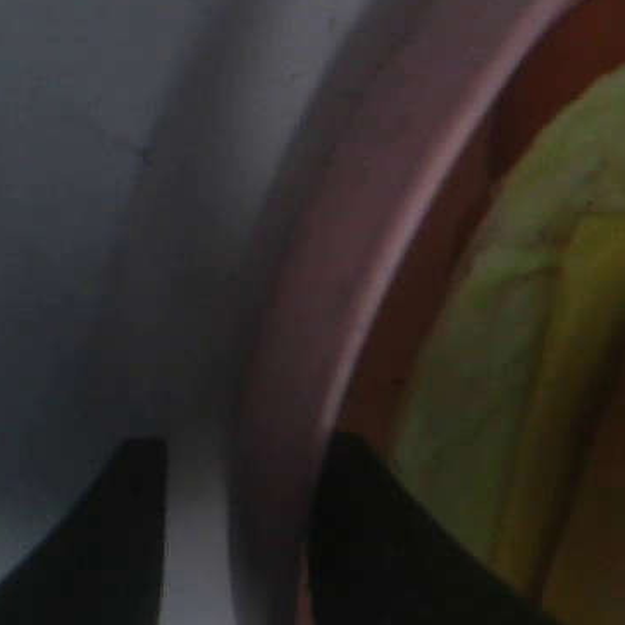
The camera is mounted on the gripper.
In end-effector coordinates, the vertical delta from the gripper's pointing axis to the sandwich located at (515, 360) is 0.9 in up.
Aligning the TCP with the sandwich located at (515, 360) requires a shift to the right.
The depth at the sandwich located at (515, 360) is 4.4 in.
